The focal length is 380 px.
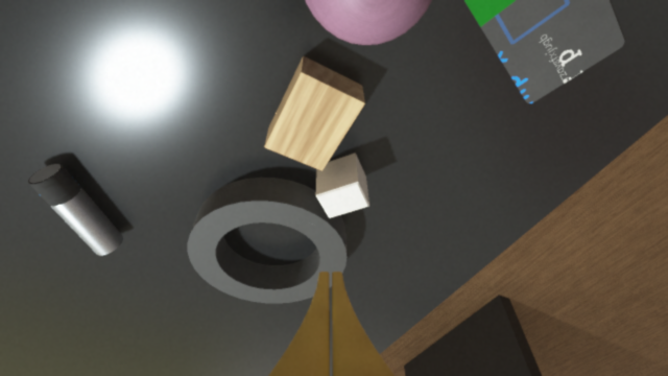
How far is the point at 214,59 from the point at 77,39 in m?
0.070

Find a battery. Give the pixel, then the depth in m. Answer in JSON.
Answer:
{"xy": [76, 208], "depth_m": 0.251}

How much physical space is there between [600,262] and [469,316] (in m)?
0.606

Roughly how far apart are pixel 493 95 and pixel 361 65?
80 millimetres

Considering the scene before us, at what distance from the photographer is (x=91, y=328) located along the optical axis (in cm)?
38.2

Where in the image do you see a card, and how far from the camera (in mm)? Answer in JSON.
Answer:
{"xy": [547, 39], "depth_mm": 200}

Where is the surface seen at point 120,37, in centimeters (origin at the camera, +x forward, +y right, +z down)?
(19.7, -11.1, -7.9)

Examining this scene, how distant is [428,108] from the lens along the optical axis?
0.742 feet

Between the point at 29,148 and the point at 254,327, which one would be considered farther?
the point at 254,327

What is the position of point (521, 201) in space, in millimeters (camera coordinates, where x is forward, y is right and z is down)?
(276, 137, 10)

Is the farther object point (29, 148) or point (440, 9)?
point (29, 148)

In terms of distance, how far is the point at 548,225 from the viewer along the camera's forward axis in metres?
1.421

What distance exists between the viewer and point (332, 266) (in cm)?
28.4

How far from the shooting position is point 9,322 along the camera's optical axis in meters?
0.372

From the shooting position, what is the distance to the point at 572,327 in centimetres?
190.2

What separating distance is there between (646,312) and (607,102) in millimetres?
2186

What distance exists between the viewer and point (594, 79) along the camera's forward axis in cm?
21.6

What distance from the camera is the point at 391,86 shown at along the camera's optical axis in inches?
8.54

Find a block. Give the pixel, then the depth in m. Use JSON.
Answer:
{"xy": [314, 114], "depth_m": 0.204}
